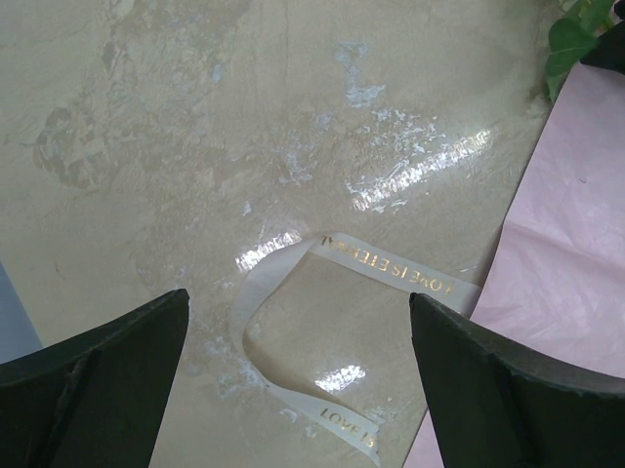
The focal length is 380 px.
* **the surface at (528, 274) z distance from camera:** 30.3 centimeters
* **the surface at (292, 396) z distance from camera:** 30.6 centimeters
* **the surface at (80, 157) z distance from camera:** 32.8 centimeters
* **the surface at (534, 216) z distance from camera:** 30.3 centimeters
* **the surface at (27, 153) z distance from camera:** 33.1 centimeters
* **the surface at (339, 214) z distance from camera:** 31.4 centimeters
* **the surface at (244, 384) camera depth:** 31.7 centimeters
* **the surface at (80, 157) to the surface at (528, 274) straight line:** 39.0 centimeters
